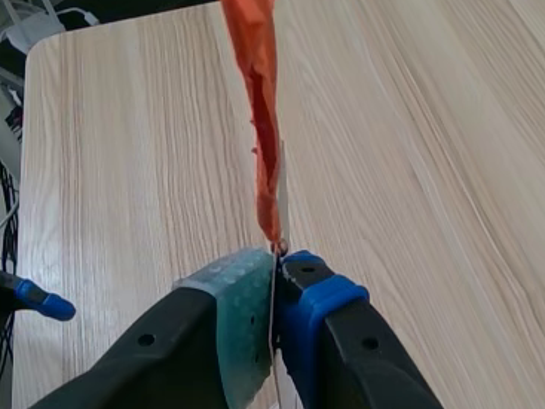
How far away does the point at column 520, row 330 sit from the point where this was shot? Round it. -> roughly 40 cm
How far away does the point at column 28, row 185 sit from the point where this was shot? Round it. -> roughly 56 cm
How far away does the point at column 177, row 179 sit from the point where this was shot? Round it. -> roughly 54 cm
